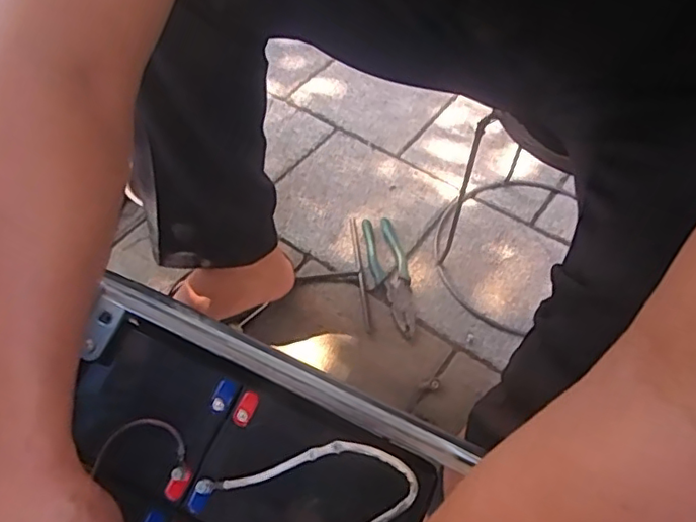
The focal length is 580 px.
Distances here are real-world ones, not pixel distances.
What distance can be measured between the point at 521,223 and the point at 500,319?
182 millimetres

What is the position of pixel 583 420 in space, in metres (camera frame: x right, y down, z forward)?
(0.083, 0.056, 0.202)

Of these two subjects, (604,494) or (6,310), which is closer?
(604,494)

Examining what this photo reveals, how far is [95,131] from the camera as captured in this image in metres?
0.336

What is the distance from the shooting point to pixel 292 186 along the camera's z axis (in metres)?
0.937

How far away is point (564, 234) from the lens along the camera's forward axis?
873mm

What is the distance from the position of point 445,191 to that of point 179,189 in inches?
17.52

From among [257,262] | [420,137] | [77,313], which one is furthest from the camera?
[420,137]

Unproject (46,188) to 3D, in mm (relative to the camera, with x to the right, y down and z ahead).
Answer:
(-166, -40, 327)

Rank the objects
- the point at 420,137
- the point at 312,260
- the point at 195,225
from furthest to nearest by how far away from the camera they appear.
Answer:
the point at 420,137, the point at 312,260, the point at 195,225

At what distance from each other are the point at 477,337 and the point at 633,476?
0.613 metres

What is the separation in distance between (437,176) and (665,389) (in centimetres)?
79.4

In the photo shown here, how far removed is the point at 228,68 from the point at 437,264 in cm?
40.8

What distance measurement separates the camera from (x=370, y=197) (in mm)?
927

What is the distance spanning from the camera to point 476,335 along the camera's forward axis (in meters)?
0.778

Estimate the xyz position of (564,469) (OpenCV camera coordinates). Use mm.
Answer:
(73, 71, 192)

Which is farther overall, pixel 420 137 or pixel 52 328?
pixel 420 137

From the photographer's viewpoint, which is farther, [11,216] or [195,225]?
[195,225]

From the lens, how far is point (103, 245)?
0.363 metres

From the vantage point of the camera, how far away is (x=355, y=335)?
0.782 metres

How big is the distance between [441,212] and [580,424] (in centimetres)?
71.7

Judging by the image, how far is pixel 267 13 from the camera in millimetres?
530

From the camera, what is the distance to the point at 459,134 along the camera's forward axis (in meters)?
1.008
